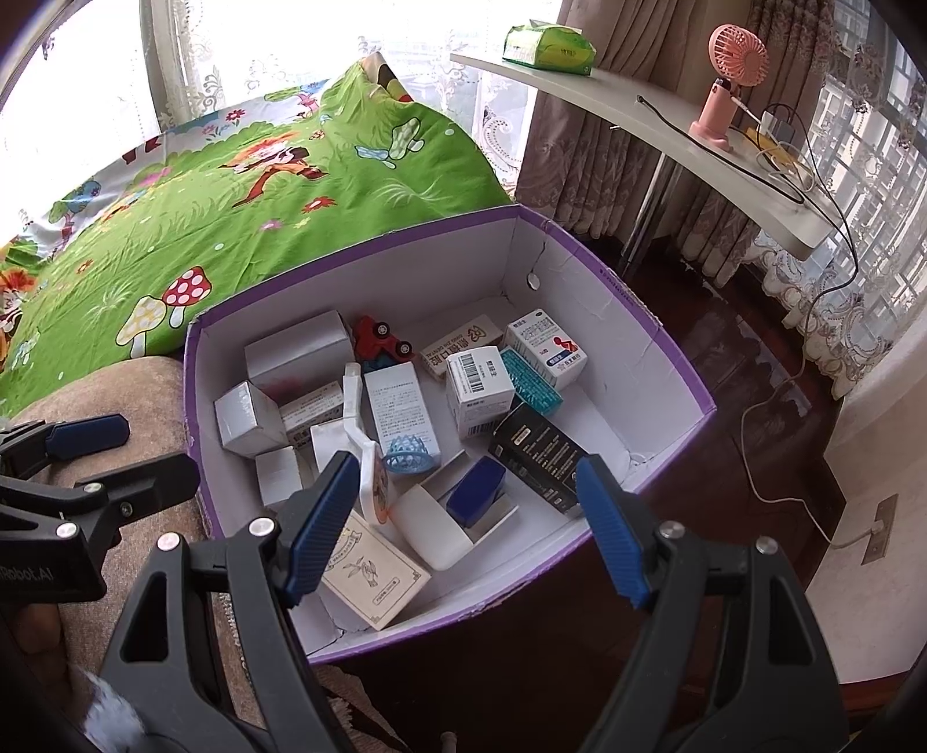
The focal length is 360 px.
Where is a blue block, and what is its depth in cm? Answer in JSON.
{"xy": [475, 493], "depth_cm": 23.9}
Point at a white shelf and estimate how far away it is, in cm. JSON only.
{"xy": [632, 114], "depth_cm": 30.4}
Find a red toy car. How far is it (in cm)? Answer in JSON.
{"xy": [380, 339], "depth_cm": 29.2}
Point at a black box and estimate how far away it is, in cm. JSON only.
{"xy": [539, 452], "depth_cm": 24.9}
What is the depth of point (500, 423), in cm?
26.2
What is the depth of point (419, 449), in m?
0.24
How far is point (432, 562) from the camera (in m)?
0.21
